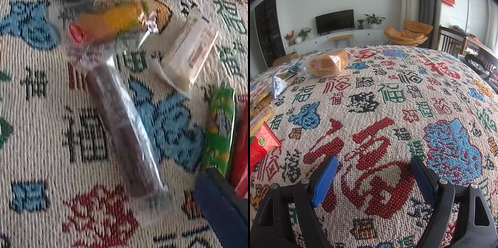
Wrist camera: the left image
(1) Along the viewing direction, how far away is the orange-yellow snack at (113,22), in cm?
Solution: Around 19.8 centimetres.
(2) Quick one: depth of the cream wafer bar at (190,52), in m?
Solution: Around 0.216 metres.
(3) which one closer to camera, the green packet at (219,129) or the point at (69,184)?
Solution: The point at (69,184).
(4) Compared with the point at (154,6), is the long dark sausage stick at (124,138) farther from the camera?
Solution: No.
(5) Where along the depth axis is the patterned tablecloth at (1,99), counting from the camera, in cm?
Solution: Around 16.4 centimetres.
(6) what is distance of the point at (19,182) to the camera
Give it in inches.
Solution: Around 5.9 inches.
